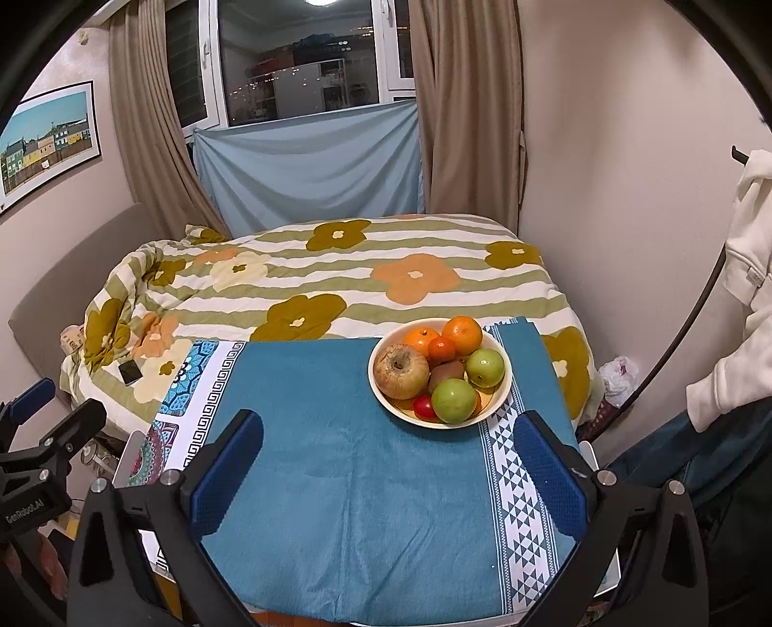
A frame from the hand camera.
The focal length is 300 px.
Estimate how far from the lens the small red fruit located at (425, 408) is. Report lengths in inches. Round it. 14
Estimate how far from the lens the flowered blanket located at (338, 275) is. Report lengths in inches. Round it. 39
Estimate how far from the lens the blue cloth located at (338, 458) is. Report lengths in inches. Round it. 13
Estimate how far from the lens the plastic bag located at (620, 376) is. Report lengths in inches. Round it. 26
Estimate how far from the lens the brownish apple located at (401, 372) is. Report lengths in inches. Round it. 14
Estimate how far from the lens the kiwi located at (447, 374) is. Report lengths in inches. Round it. 15
